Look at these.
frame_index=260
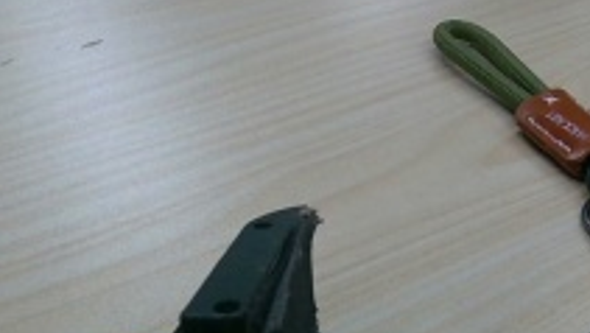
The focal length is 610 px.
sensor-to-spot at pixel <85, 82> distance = 25.2 centimetres
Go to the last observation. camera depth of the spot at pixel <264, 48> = 26.3 centimetres
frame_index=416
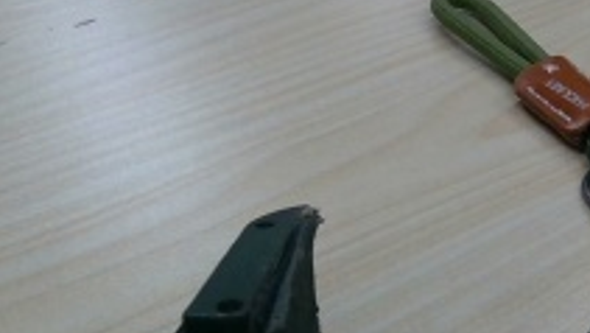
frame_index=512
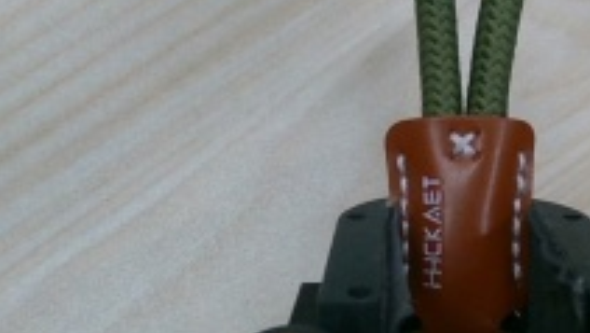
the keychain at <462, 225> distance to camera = 8.4 centimetres
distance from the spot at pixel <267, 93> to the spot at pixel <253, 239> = 3.4 centimetres
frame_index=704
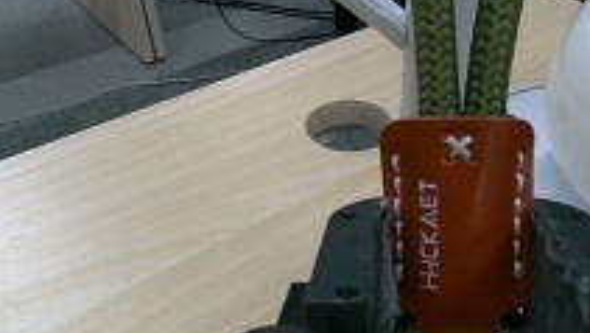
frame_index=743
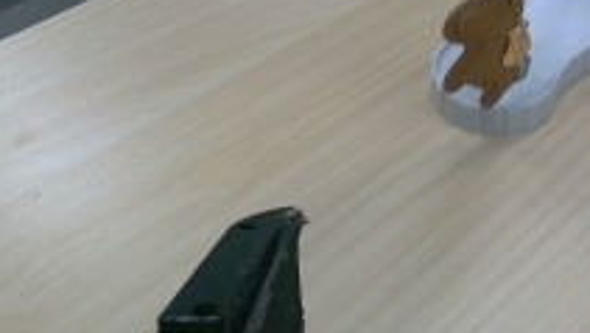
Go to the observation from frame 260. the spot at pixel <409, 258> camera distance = 16.3 centimetres
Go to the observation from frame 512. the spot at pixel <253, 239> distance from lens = 13.9 centimetres
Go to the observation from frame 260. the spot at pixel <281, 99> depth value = 23.1 centimetres
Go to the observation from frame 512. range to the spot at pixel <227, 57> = 15.1 centimetres
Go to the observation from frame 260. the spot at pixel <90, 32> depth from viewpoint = 28.5 centimetres
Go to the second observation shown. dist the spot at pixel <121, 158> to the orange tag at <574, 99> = 14.1 centimetres
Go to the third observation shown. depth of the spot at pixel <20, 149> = 14.8 centimetres
